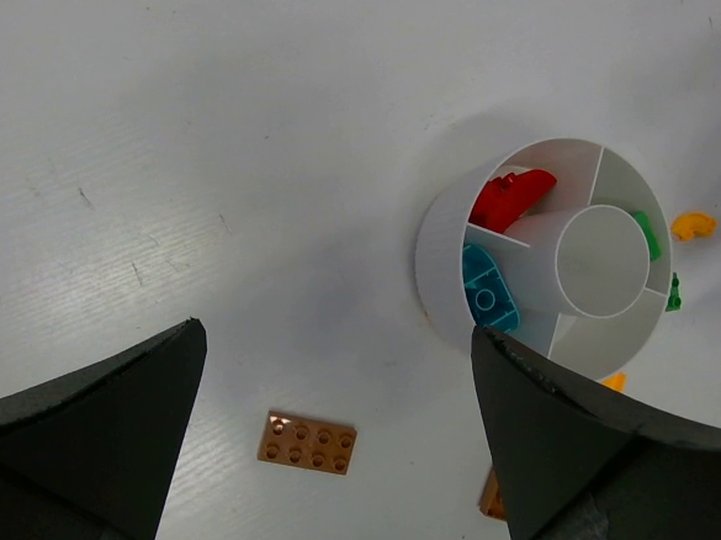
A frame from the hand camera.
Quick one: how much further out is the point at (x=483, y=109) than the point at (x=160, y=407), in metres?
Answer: 0.256
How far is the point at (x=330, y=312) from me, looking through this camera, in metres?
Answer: 0.342
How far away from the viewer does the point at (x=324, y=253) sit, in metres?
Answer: 0.340
